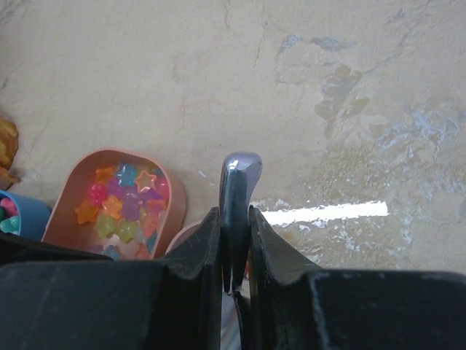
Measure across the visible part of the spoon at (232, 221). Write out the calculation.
True size: about 5.5 cm
Edges: (223, 280), (244, 152)
Apparent size = sqrt((244 - 223)^2 + (280 - 152)^2) = 130 px
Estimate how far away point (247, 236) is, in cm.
11.8
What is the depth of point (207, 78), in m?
0.296
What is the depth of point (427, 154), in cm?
23.9
